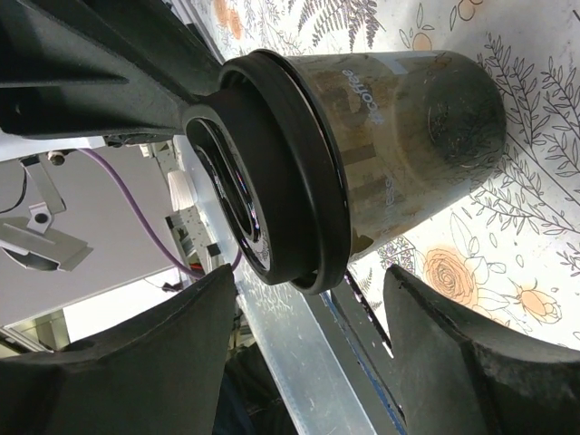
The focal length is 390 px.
<question>How far apart are the jaw tips and the lid at (252, 130)?</question>
<answer>2.4 inches</answer>
